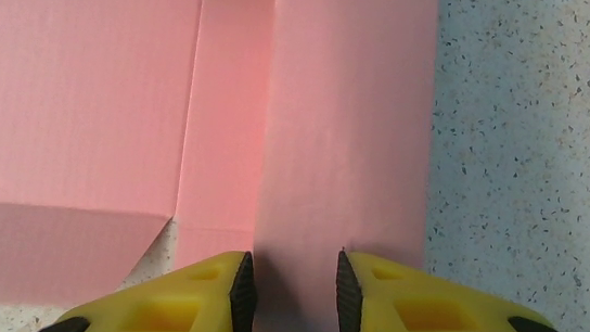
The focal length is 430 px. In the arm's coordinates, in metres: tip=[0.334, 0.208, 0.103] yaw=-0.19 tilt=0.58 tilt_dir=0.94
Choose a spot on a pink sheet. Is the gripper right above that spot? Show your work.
Pink sheet: pixel (356, 13)
Where the gripper would land: (289, 267)
Gap right in the image ≈ 0.019 m
Gap up in the image ≈ 0.061 m
Image right, in the arm's axes = (cos(yaw), sin(yaw)) = (cos(-0.19), sin(-0.19)) = (0.982, -0.189)
Image up, in the arm's axes = (-sin(yaw), cos(yaw)) = (0.189, 0.982)
Move = gap right · image right + gap up · image up = 0.019 · (0.982, -0.189) + 0.061 · (0.189, 0.982) = (0.030, 0.056) m
New position = tip + move = (0.334, 0.208) + (0.030, 0.056) = (0.364, 0.264) m
Distance to move = √(0.030² + 0.056²) = 0.064 m
Lined up (within 0.02 m)? 0.064 ≥ 0.02, so no
